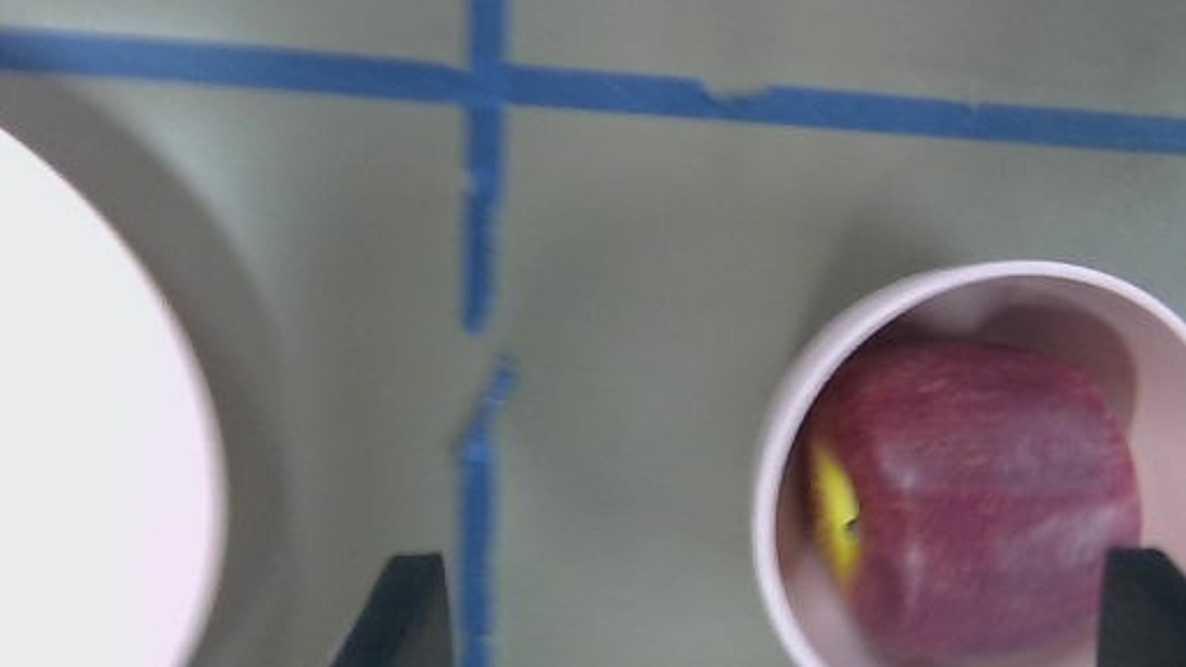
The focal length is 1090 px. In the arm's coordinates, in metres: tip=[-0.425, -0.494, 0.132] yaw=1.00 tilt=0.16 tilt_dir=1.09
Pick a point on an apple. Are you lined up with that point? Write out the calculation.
Apple: at (969, 464)
Spot straight below the gripper: (666, 371)
Offset right in the image ≈ 0.059 m
Offset up in the image ≈ -0.009 m
Image right, in the arm's axes = (cos(yaw), sin(yaw)) = (cos(1.00), sin(1.00)) = (0.540, 0.841)
Image up, in the arm's axes = (-sin(yaw), cos(yaw)) = (-0.841, 0.540)
Move = offset right · image right + offset up · image up = 0.059 · (0.540, 0.841) + (-0.009) · (-0.841, 0.540) = (0.039, 0.045) m
Target = tip + move = (-0.425, -0.494) + (0.039, 0.045) = (-0.386, -0.449) m
Length of the move = √(0.039² + 0.045²) = 0.060 m
Lined up (within 0.02 m)? 0.060 ≥ 0.02, so no
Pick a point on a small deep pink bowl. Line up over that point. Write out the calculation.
Small deep pink bowl: at (1073, 313)
Spot straight below the gripper: (666, 371)
Offset right in the image ≈ 0.100 m
Offset up in the image ≈ 0.017 m
Image right, in the arm's axes = (cos(yaw), sin(yaw)) = (cos(1.00), sin(1.00)) = (0.540, 0.841)
Image up, in the arm's axes = (-sin(yaw), cos(yaw)) = (-0.841, 0.540)
Move = offset right · image right + offset up · image up = 0.100 · (0.540, 0.841) + 0.017 · (-0.841, 0.540) = (0.040, 0.093) m
Target = tip + move = (-0.425, -0.494) + (0.040, 0.093) = (-0.385, -0.401) m
Length of the move = √(0.040² + 0.093²) = 0.101 m
Lined up before moving (within 0.02 m)? 0.101 ≥ 0.02, so no
